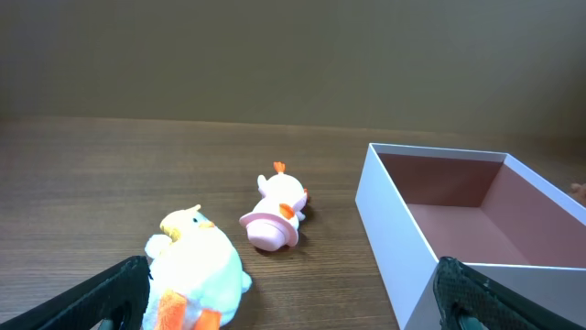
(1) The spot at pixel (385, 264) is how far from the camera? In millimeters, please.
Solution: 298
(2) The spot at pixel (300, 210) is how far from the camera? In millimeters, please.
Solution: 391
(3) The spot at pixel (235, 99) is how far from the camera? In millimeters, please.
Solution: 594
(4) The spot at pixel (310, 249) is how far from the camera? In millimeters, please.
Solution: 333
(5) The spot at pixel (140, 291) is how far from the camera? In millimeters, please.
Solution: 90
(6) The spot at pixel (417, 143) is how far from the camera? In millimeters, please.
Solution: 615
